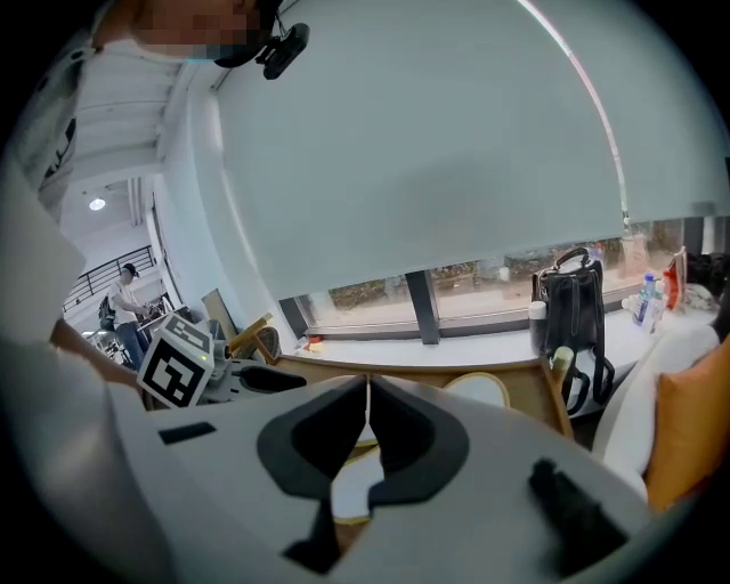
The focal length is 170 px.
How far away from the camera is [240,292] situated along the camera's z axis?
0.897 metres

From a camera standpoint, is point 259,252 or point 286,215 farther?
point 259,252

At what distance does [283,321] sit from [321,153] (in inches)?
40.38

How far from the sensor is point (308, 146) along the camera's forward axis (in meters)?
0.552

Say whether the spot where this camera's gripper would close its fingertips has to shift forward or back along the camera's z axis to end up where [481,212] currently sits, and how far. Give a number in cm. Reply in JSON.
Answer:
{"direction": "forward", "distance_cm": 32.9}

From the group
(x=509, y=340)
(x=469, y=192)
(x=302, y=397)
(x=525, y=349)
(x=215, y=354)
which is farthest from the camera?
(x=509, y=340)

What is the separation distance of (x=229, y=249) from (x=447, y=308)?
1.292 m

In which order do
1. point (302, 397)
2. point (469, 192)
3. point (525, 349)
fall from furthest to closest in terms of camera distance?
point (525, 349) > point (469, 192) > point (302, 397)

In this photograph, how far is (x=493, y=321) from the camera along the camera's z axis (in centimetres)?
65.0

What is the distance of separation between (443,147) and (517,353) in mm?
750

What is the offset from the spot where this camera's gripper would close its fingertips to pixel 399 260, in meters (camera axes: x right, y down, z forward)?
(0.118, -0.163, 0.498)

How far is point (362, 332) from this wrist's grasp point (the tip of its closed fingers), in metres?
0.879

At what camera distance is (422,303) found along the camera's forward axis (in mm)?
677

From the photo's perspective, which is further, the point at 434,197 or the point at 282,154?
the point at 282,154

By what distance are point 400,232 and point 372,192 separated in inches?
6.73

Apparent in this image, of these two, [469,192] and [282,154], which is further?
[282,154]

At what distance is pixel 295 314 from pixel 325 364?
91.8 cm

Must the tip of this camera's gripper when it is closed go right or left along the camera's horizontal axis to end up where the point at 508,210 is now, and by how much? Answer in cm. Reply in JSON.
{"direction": "right", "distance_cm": 41.9}

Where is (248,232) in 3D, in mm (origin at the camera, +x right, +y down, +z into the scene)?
(-745, -367, 904)

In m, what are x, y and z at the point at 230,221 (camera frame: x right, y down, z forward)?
(-0.860, -0.435, 0.861)

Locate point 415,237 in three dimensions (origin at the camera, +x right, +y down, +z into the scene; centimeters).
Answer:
(15.7, -18.0, 55.0)

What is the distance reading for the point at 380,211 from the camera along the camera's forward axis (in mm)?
561

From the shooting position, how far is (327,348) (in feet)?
3.356

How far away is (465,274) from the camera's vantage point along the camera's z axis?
2.676 feet

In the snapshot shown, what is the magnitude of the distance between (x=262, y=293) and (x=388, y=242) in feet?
2.926

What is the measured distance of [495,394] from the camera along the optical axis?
0.173 metres

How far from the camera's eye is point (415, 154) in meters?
0.441
